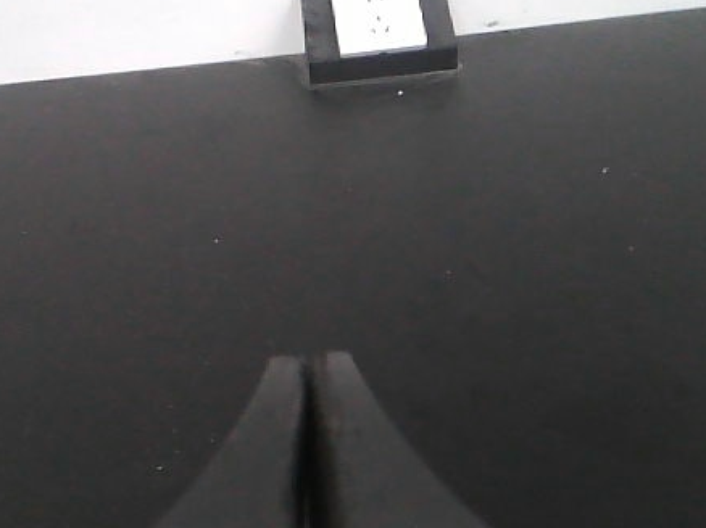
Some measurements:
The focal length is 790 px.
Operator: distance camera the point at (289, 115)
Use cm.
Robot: 70.9 cm
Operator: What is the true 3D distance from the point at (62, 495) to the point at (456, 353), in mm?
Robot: 216 mm
